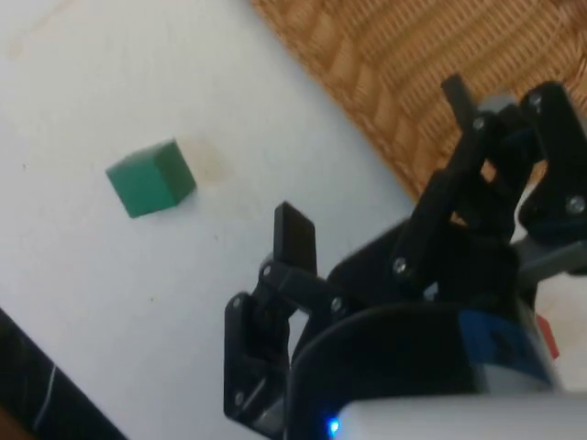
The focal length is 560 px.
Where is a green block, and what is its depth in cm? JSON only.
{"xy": [151, 179], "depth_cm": 48.1}
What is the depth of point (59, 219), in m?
0.58
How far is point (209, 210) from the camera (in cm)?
54.1
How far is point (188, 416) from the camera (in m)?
0.68
